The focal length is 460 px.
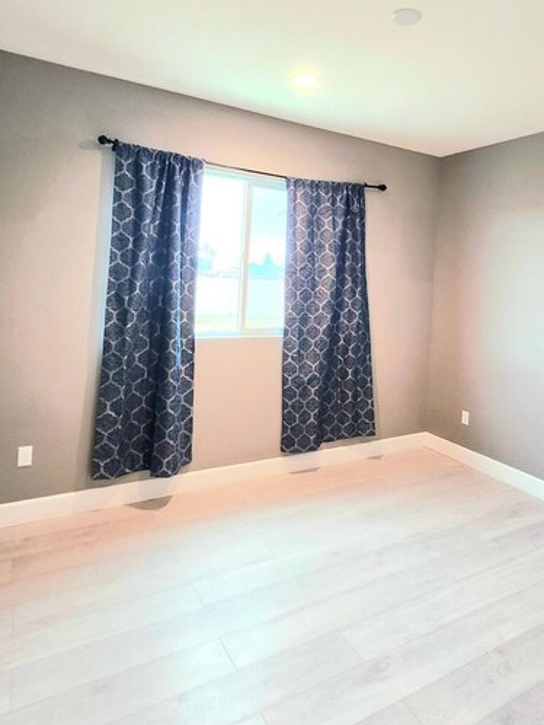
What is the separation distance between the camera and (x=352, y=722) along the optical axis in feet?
5.53

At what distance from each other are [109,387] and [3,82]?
1.76 meters

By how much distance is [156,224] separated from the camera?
2.79 metres

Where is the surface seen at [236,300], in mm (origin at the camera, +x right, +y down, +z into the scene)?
(-229, -492, 3240)

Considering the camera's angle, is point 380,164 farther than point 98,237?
Yes

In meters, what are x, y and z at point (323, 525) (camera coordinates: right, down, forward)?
(0.33, 0.87, 2.86)

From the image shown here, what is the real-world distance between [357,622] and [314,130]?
2.96m

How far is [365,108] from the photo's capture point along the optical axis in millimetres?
2649

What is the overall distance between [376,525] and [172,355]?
1.55 m

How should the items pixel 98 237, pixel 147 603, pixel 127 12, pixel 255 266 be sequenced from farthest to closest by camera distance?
pixel 255 266 > pixel 98 237 > pixel 147 603 > pixel 127 12

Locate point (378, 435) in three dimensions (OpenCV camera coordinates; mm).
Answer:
(915, 528, 3909)

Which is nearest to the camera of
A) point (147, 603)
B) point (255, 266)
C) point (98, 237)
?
point (147, 603)

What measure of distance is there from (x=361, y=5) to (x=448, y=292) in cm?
259

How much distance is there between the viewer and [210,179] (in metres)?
2.97

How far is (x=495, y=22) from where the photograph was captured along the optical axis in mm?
1574

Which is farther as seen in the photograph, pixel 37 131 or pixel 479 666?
pixel 37 131

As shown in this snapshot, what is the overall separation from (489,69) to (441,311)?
2144mm

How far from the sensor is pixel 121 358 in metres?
2.87

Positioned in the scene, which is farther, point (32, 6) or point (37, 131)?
point (37, 131)

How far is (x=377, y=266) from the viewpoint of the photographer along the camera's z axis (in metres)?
3.58

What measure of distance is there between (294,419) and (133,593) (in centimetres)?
150

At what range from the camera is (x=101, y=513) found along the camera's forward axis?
3003mm

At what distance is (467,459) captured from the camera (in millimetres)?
3709
